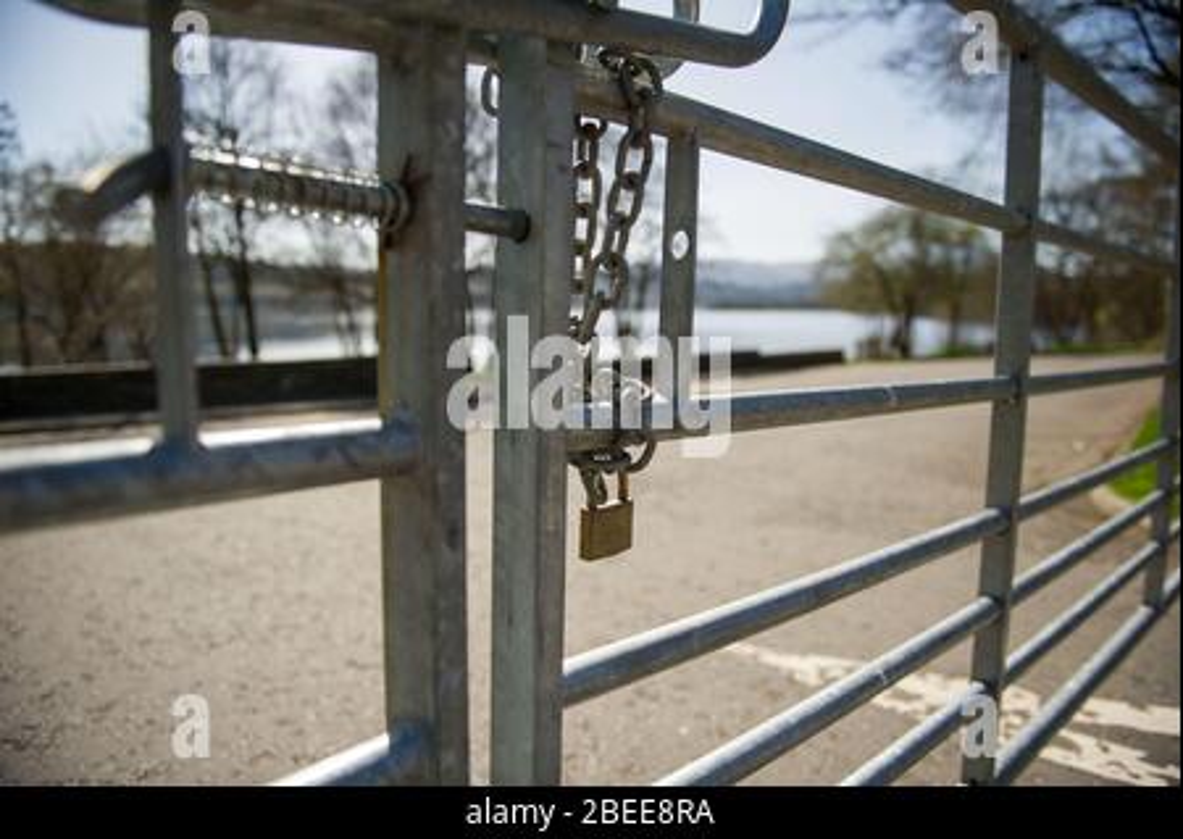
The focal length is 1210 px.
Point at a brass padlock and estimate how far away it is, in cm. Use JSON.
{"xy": [605, 524], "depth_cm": 94.2}
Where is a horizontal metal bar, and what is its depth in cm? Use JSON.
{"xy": [269, 190], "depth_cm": 71.6}
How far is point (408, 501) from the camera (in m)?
0.79
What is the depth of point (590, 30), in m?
0.83
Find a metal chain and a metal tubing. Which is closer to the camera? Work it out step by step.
Metal chain: pixel (613, 243), depth ≈ 91.9 cm
Metal tubing: pixel (424, 395), depth ≈ 77.6 cm
Depths: 77.6 < 91.9
Closer: metal tubing
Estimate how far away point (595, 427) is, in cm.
90.6
